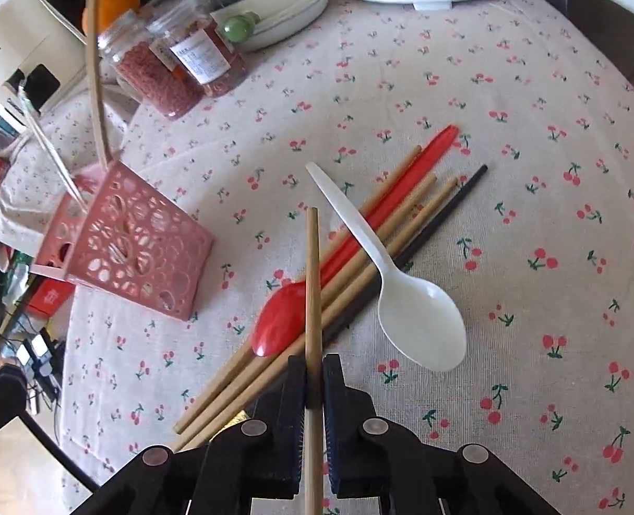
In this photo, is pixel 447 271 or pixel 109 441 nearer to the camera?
pixel 447 271

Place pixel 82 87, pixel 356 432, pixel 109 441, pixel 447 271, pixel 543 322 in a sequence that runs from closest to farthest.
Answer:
pixel 356 432, pixel 543 322, pixel 447 271, pixel 109 441, pixel 82 87

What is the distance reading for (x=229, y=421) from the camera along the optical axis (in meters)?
0.162

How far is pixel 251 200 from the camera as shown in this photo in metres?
0.230

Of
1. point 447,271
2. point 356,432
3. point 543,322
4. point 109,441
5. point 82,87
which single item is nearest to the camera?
point 356,432

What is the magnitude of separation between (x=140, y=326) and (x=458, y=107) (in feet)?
0.959

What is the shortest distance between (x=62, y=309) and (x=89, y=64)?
1090mm

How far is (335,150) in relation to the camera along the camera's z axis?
0.220 m

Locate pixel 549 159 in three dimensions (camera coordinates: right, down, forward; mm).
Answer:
(144, -64, 156)

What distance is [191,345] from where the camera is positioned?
199 millimetres

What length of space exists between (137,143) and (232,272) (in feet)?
0.917

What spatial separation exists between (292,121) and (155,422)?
255 millimetres

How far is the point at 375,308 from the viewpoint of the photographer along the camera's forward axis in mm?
163

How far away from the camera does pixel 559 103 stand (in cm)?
16.7

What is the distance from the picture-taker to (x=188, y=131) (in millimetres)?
308

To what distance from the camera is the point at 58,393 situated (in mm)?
694

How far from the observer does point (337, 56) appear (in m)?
0.269

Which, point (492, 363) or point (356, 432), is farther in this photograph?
point (492, 363)

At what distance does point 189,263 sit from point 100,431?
175 millimetres

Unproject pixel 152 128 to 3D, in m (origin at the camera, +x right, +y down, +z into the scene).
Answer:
(-0.210, -0.171, 0.352)

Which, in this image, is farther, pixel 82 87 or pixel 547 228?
pixel 82 87

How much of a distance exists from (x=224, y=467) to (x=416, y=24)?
0.369 meters

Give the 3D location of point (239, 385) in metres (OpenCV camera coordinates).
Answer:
(-0.044, 0.072, 0.167)
